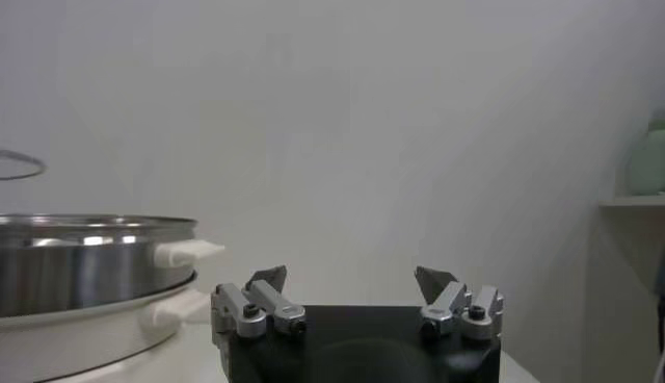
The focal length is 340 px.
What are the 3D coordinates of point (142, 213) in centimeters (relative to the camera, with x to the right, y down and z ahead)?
(-40.1, 4.3, 70.1)

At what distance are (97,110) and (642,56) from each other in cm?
114.4

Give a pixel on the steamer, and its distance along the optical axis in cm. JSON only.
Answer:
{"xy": [95, 260], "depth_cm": 30.2}

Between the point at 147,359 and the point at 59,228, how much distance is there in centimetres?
15.6

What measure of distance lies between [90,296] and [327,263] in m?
0.442

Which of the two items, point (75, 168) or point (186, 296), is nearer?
point (186, 296)

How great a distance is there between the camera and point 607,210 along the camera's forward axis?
2.291 feet

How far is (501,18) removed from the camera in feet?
2.316

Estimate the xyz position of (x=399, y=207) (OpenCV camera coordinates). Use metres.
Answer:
(0.128, 0.030, 0.693)

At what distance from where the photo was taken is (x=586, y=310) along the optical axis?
0.693m

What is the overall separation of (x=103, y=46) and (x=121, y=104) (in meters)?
0.129

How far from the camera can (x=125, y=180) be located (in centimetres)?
70.3

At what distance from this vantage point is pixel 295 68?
2.312 feet

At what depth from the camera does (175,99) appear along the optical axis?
0.704 meters

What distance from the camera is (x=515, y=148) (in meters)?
0.699

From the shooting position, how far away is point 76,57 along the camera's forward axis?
70.7 centimetres

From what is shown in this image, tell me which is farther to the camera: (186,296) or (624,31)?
(624,31)

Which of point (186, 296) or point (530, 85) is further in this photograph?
point (530, 85)
